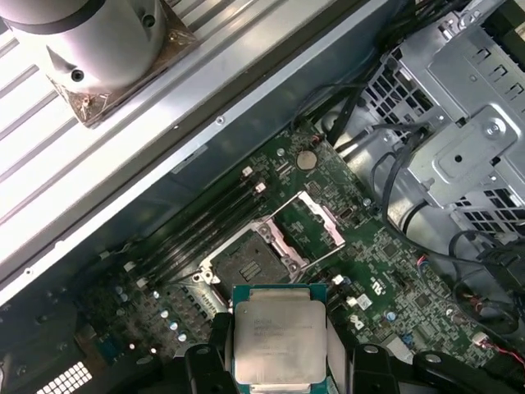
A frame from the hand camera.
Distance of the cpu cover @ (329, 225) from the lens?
0.281 meters
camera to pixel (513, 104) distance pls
0.248 meters
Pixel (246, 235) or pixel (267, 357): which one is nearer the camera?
Pixel (267, 357)
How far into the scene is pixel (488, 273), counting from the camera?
0.321 meters
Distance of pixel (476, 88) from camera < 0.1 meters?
Nope
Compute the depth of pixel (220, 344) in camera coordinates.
0.124 meters
